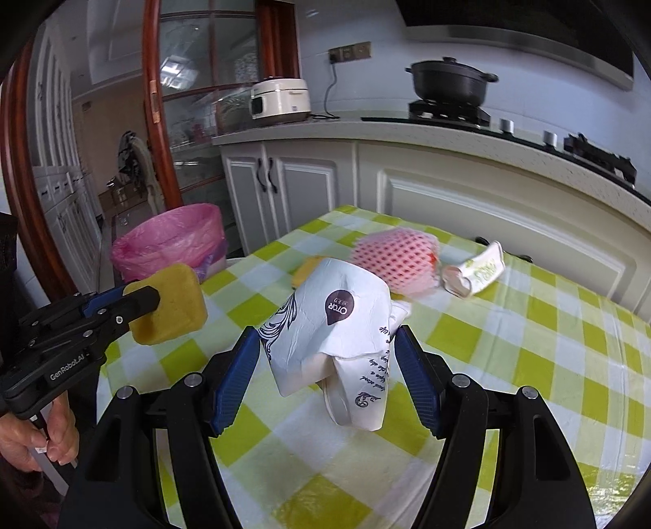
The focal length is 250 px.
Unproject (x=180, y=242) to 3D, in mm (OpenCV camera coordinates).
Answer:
(-228, -40, 341)

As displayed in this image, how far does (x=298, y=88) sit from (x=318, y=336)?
1180 millimetres

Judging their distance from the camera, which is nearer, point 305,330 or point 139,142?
point 305,330

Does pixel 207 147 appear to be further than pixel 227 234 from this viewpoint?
No

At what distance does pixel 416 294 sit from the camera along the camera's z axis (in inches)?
12.52

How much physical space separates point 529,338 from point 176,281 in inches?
14.76

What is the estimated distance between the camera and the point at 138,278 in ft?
1.092

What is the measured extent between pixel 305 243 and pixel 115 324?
1.184 feet

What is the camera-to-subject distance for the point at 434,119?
53.3 cm

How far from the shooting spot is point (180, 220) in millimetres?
511

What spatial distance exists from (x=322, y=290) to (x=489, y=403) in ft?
0.267

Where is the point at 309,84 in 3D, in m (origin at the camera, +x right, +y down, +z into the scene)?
(-0.103, -1.028, 1.121)

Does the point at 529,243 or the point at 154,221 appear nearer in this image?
the point at 529,243

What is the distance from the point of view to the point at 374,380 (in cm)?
10.0

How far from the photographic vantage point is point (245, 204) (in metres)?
1.037

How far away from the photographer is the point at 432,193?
0.469 metres

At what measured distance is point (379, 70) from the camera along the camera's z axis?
2.792 feet

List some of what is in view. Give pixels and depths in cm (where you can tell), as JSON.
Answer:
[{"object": "crushed paper cup", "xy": [334, 326], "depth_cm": 9.9}, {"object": "bin", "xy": [171, 240], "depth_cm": 33.2}, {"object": "sponge", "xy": [171, 303], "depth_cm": 15.7}, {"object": "net", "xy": [397, 261]}]
